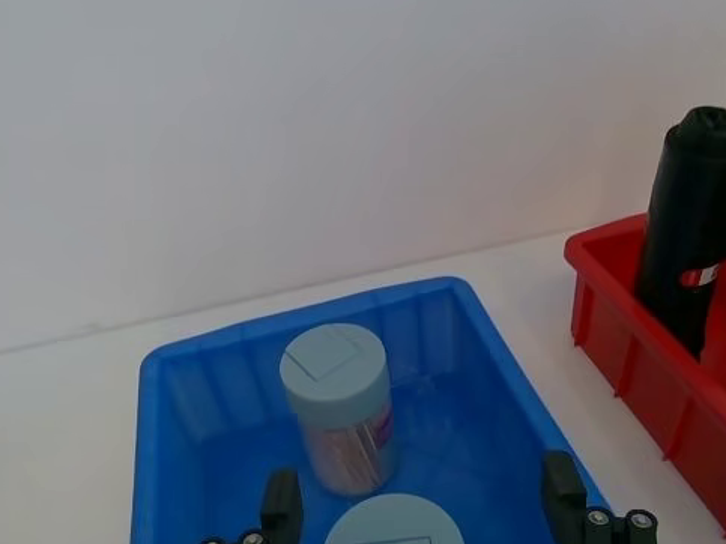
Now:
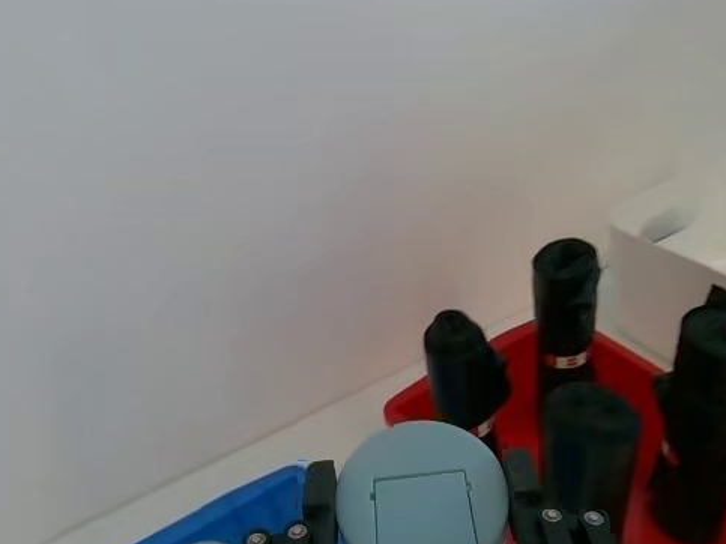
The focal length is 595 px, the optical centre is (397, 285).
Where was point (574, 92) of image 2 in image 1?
out of view
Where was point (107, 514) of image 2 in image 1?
[232, 300]
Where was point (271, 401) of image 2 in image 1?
[423, 223]
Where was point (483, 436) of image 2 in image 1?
[702, 285]
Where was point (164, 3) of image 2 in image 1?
out of view
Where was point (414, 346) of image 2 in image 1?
[591, 203]
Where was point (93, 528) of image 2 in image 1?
[217, 310]
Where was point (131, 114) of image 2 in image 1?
out of view
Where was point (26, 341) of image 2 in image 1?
[187, 72]
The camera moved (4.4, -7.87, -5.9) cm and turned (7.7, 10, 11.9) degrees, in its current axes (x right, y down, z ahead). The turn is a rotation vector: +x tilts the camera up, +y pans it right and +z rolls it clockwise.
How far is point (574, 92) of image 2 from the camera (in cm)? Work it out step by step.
In image 1: out of view, so can't triangulate
Estimated depth ≈ 52.7 cm
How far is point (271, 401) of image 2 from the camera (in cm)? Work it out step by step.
In image 1: (423, 223)
Lens distortion: small
With the camera's turn undone = (423, 223) rotated by (-7.7, -10, -11.9) degrees = (314, 309)
Parallax in y = 309 - 401 = -92 px
Pixels from centre = 309 - 285 = 24 px
Depth = (focal length · move down - pixels from centre · move ahead) / parallax = (595 · (-7.87) - 24 · (-5.9)) / (-92) = (-4682.65 - (-141.6)) / (-92) = -4541.05 / (-92) = 49.4 cm
